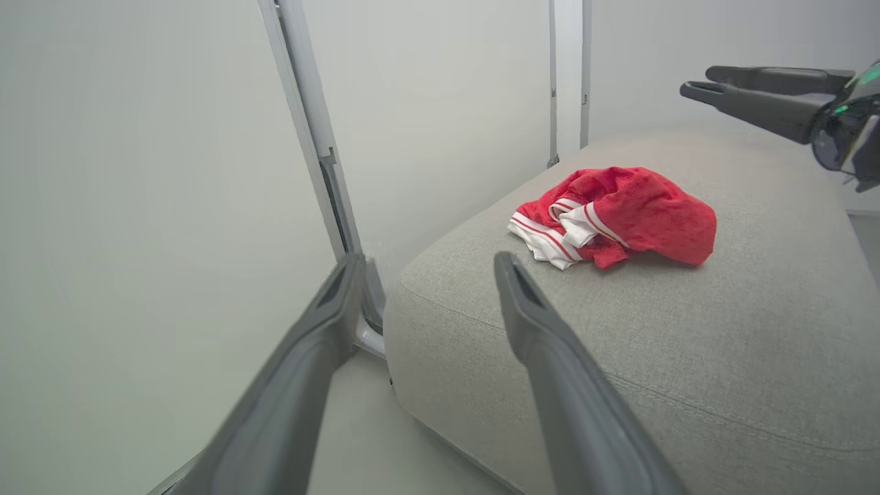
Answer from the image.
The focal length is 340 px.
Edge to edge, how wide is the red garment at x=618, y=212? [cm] 10.8 cm
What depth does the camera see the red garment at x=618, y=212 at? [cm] 35.1 cm
